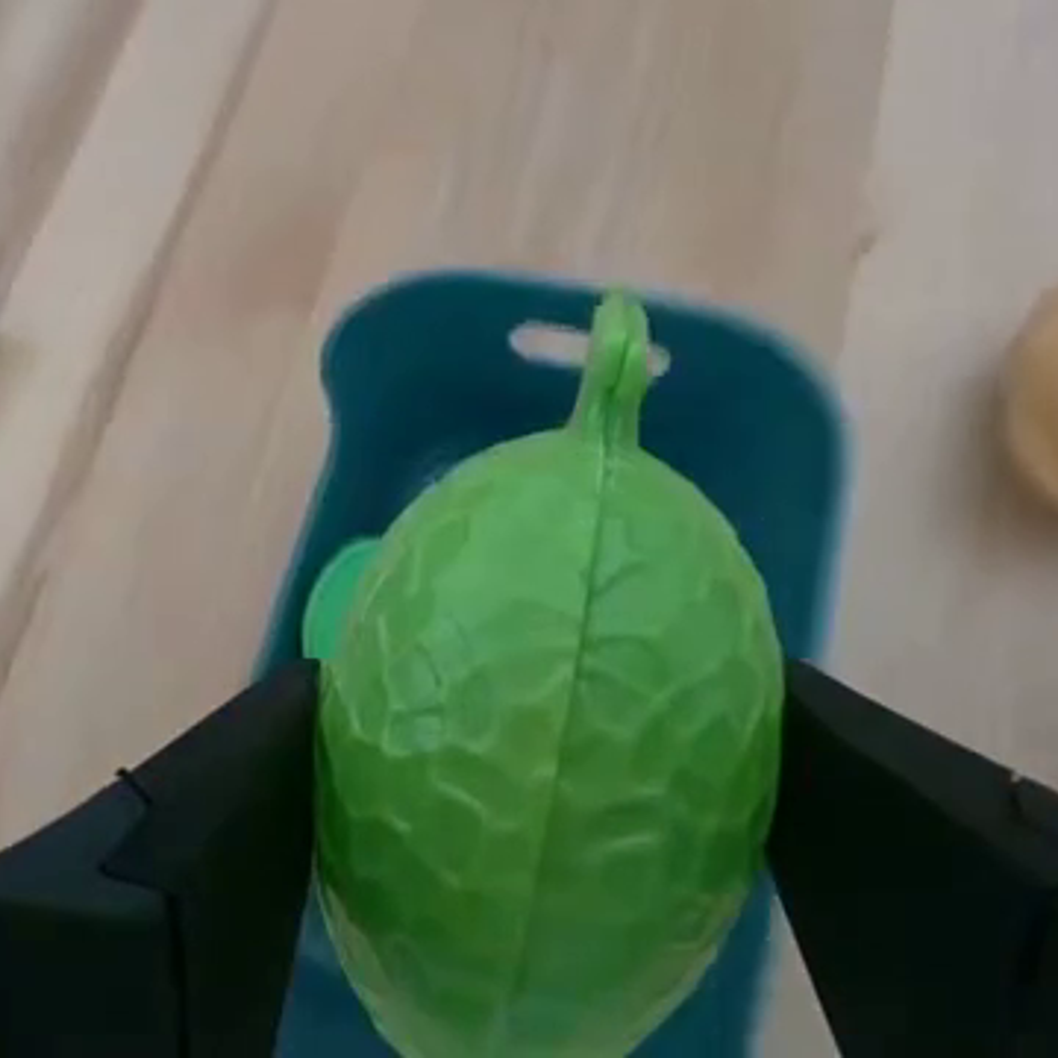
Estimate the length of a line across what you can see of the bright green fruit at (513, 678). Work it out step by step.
True size: about 4.2 cm
Edges: (327, 678), (780, 678)
Size in the image = 780 - 327 = 453 px
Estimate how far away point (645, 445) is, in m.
0.219
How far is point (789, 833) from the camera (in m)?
0.091
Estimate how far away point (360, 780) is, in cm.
8.2
